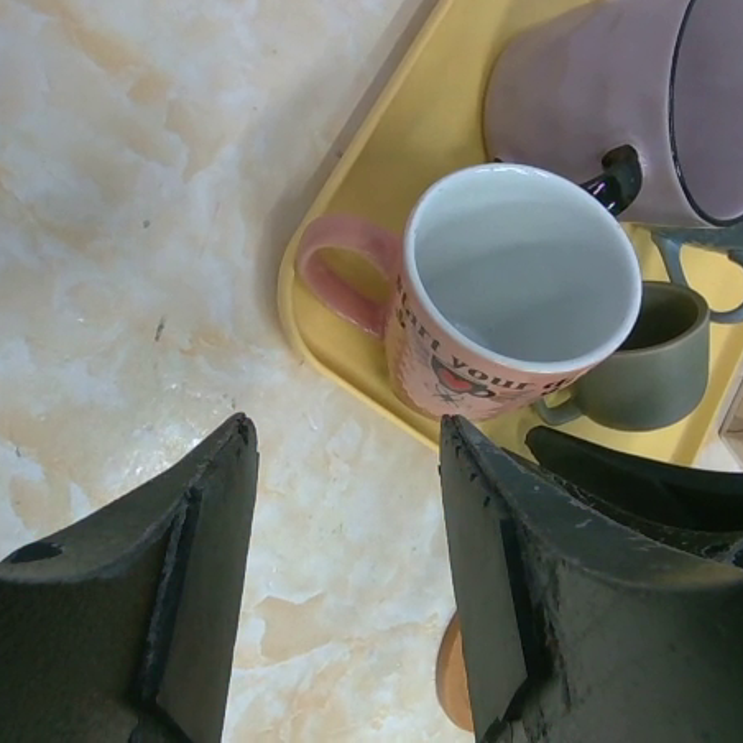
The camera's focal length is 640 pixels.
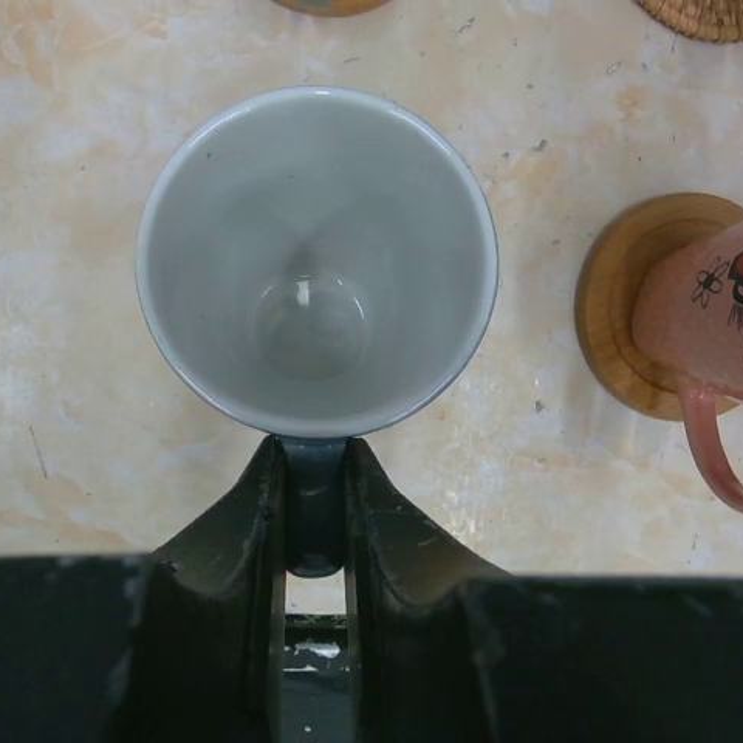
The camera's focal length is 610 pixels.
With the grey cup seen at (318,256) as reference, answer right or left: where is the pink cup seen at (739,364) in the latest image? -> Right.
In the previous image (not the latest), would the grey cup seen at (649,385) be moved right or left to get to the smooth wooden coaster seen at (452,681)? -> Left.
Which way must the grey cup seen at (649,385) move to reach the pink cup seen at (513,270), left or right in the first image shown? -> Left.
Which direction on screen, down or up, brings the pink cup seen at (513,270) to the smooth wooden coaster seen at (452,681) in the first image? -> Down.
